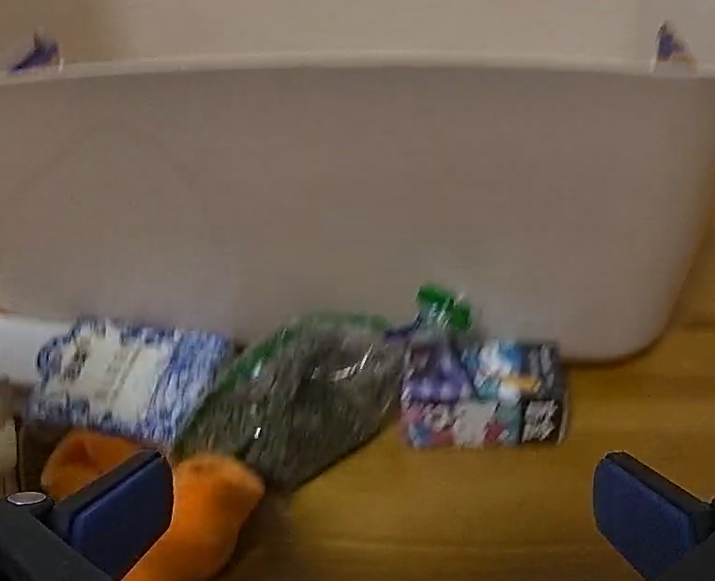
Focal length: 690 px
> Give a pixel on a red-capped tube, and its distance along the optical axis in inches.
Not in this picture
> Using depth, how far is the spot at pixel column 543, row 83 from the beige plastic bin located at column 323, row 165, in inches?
2.4 inches
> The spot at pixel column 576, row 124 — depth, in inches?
6.5 inches
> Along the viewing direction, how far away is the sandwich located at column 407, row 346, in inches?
Sandwich not visible
